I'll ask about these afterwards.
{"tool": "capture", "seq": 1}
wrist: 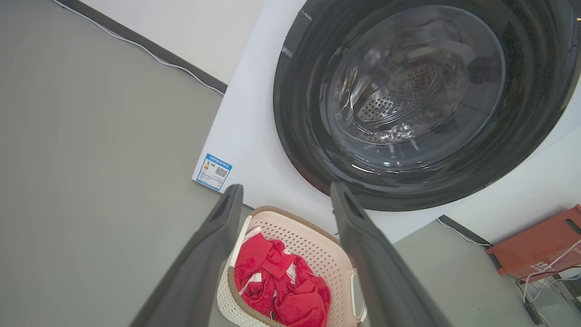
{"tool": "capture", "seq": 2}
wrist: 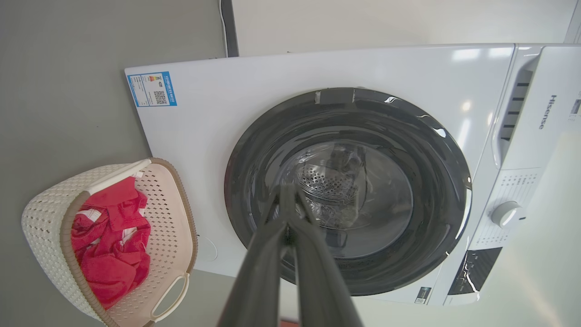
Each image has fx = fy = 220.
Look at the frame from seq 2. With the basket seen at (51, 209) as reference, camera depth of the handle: farther.
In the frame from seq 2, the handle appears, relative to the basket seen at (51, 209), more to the right.
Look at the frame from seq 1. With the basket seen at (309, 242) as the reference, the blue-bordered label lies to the left in the picture.
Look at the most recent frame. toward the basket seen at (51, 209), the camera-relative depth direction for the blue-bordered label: closer
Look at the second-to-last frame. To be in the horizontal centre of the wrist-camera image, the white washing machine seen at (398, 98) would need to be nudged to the left.
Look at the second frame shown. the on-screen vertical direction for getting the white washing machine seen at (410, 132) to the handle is down
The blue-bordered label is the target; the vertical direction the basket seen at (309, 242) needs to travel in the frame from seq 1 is up.
